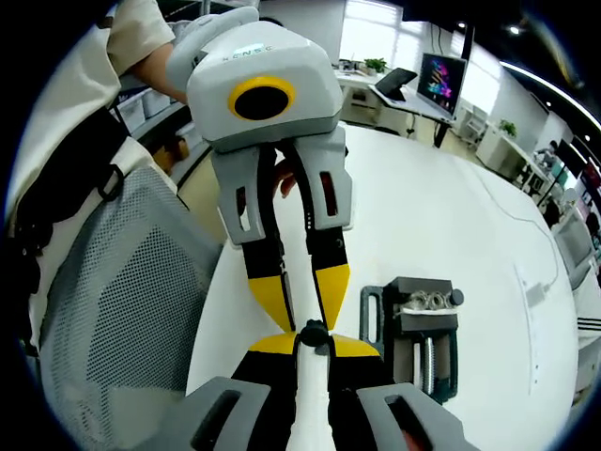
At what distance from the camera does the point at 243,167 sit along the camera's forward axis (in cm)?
11.4

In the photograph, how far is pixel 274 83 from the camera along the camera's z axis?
0.061 meters

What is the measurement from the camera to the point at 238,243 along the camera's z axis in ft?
0.386

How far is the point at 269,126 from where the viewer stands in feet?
0.304

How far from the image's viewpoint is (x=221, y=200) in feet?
0.378

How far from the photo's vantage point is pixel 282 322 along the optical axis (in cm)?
12.1

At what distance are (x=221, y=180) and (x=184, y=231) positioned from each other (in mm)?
141

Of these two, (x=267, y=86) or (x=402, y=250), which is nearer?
(x=267, y=86)

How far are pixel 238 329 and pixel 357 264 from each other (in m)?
0.165

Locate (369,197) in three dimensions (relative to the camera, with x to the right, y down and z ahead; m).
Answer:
(0.105, -0.070, 0.331)

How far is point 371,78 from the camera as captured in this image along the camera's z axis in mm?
1694

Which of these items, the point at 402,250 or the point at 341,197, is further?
the point at 402,250

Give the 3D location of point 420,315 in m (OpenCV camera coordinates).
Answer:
(0.112, 0.078, 0.169)

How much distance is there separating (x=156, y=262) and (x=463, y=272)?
431mm

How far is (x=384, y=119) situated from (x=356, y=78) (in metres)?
1.057

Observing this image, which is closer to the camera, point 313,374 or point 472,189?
point 313,374

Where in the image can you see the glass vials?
(423, 302)

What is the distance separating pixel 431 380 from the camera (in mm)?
132
